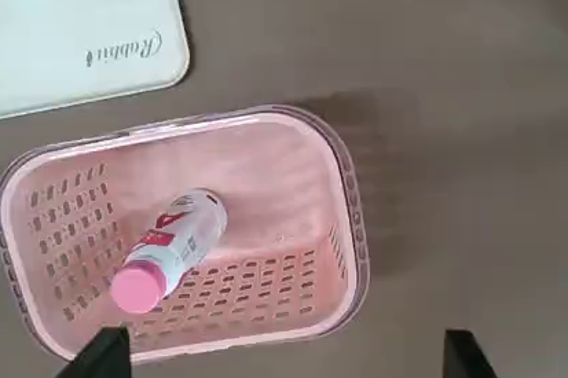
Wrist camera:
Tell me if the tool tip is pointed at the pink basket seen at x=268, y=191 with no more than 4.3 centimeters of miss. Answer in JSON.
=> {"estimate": false}
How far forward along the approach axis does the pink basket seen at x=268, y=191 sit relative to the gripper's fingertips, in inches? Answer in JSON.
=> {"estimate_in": 17}
